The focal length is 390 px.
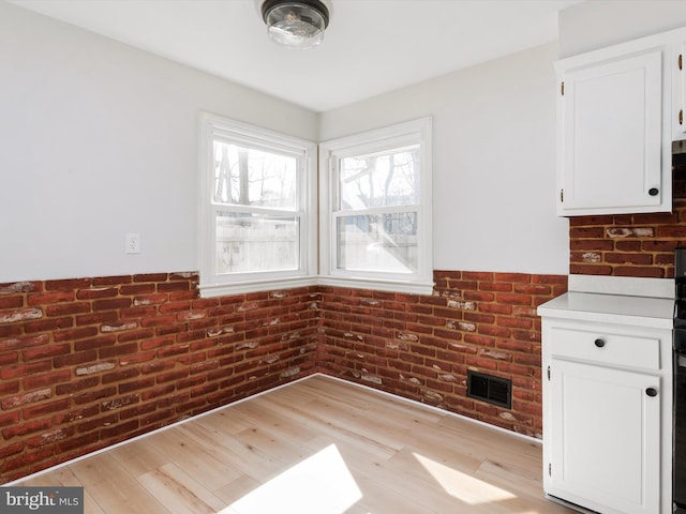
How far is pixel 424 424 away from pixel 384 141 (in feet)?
7.10

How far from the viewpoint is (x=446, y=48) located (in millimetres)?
2426

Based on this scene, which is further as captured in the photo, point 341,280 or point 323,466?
point 341,280

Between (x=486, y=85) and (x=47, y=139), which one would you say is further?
(x=486, y=85)

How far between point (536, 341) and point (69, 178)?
2.89 metres

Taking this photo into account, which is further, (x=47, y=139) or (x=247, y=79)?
(x=247, y=79)

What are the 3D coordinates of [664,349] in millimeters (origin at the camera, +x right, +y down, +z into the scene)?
(1248, 361, 1510)

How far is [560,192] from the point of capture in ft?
6.65

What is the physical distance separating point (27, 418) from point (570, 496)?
2687 millimetres

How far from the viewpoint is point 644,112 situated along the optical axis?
1.79m

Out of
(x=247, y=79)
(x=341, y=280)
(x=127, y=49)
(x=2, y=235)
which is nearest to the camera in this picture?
(x=2, y=235)

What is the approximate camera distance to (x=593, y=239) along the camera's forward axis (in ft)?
7.03

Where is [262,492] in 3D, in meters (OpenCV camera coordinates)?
(-0.40, 1.17, 1.93)

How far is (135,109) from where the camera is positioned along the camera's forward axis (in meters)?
2.41

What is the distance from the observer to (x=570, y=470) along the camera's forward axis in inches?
68.2

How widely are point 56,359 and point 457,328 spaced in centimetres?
245

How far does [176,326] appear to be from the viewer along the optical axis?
2619 mm

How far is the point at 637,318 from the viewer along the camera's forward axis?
1.53m

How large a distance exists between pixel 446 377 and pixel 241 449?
146 cm

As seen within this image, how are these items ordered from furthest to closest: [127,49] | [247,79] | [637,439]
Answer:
[247,79], [127,49], [637,439]

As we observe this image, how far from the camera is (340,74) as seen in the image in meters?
2.79

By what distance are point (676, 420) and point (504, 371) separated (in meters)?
1.08

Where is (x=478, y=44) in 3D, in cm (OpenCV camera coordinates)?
(83, -130, 238)
